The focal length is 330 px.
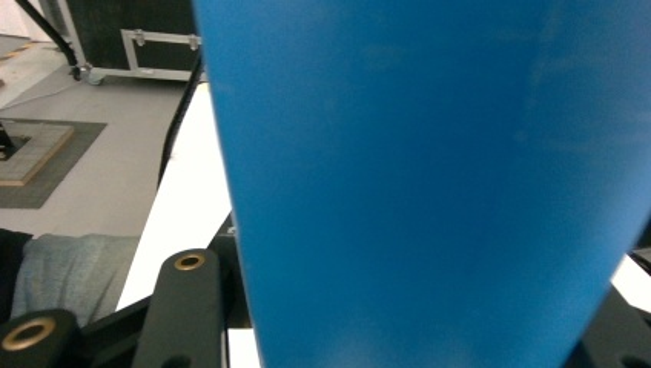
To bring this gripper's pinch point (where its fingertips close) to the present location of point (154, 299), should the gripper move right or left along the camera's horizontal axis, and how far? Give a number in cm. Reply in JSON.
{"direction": "left", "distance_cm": 4.4}

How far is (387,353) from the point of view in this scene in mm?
64

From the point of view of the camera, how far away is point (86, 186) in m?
1.32

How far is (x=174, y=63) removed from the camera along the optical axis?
6.282ft

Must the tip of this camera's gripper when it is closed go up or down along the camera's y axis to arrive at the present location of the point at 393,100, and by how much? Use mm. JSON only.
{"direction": "up", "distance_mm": 17}

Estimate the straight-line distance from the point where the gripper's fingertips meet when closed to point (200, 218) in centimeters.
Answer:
30.0

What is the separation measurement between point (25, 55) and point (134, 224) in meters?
1.85

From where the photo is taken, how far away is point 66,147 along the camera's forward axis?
1496 mm

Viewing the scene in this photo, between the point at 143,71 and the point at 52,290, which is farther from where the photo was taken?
the point at 143,71

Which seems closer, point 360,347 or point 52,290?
point 360,347

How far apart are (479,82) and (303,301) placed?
1.79 inches

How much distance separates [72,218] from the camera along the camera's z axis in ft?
3.91

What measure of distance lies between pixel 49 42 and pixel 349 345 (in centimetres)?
317.0

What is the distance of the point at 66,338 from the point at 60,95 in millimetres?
2336

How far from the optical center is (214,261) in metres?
0.08

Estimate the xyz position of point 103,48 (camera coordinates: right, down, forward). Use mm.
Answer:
(-1247, -763, 1866)

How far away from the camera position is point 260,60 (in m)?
0.04

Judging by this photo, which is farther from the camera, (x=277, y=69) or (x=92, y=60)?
(x=92, y=60)

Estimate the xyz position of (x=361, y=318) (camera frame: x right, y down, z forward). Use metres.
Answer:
(0.007, 0.025, 0.061)

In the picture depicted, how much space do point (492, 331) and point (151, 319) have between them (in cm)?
6.3

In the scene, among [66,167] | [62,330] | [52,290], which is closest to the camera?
[62,330]

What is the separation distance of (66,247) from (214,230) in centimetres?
22.8

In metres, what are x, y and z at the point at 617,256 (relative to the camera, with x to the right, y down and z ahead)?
(0.045, 0.011, 0.051)

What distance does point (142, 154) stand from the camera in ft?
5.01

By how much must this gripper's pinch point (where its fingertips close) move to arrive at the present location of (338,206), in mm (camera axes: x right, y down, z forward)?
(-7, -3, -63)

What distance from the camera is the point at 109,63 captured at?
1.92m

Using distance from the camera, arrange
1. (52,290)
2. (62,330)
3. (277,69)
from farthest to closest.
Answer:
(52,290) → (62,330) → (277,69)
